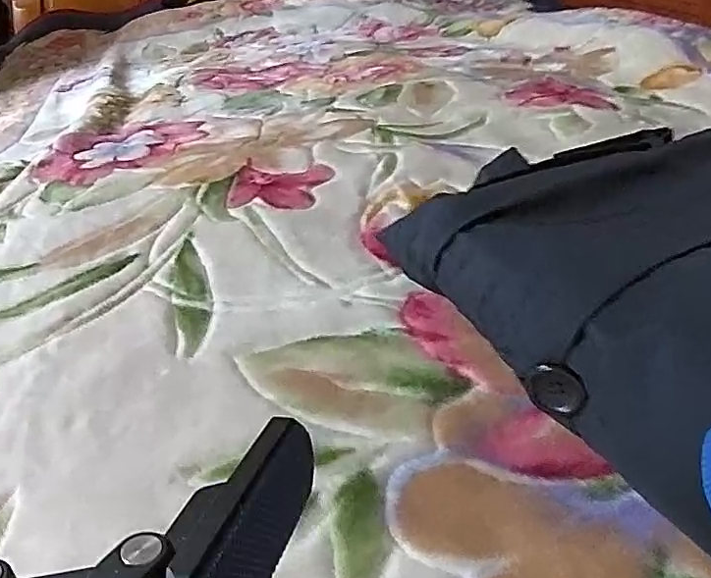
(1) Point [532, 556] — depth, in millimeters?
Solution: approximately 189 millimeters
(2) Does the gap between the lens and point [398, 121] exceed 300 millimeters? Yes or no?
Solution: yes
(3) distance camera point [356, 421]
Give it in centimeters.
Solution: approximately 26.4 centimeters
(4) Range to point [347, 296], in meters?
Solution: approximately 0.354 meters
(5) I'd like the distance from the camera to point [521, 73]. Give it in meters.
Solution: approximately 0.751 meters
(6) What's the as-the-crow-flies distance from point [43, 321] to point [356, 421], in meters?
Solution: approximately 0.222 meters
